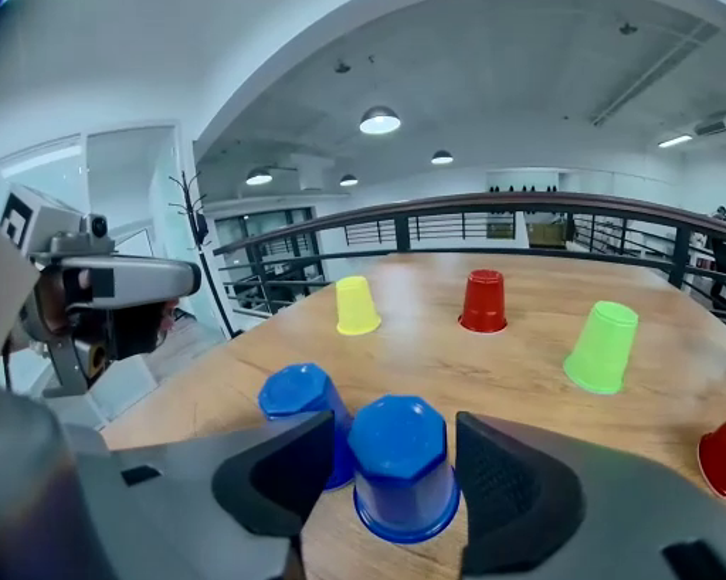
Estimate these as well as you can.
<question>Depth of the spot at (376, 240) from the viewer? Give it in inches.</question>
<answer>about 261.1 in</answer>
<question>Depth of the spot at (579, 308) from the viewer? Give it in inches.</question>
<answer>about 10.4 in</answer>
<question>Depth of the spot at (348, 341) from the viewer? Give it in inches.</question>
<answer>about 12.4 in</answer>
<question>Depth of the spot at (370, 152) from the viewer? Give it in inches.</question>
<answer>about 231.9 in</answer>
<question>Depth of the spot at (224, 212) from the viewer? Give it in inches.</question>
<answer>about 184.7 in</answer>
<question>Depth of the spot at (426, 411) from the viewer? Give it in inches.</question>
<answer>about 3.3 in</answer>
